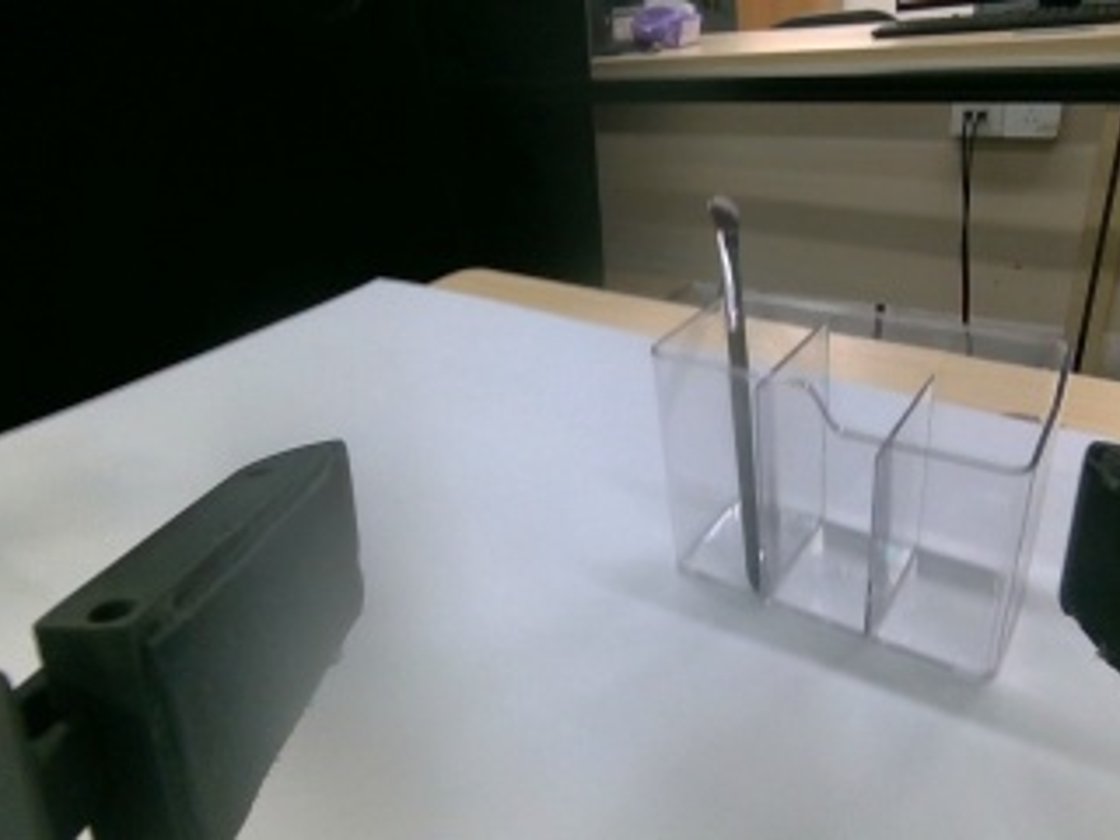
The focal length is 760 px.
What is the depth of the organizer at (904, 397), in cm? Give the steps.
Real size ≈ 12.6 cm
Edge pixels: (662, 433), (1036, 510)
Size in pixels = √((1036 - 662)² + (510 - 433)²) = 382 px
Distance = focal length × real size / size in pixels = 760 × 12.6 / 382 = 25.1 cm
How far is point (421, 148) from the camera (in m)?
1.313
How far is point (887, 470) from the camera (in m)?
0.237
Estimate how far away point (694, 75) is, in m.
1.186
